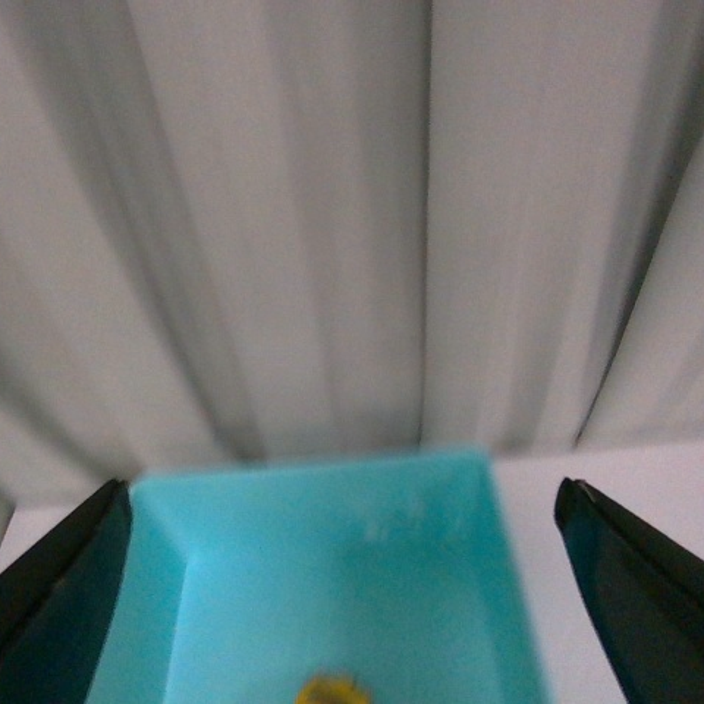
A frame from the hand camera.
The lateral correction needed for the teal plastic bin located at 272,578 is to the left.
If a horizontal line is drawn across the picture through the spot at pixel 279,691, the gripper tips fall above it.
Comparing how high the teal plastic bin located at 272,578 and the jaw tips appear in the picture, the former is lower.
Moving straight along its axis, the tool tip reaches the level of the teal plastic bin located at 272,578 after 19.9cm.
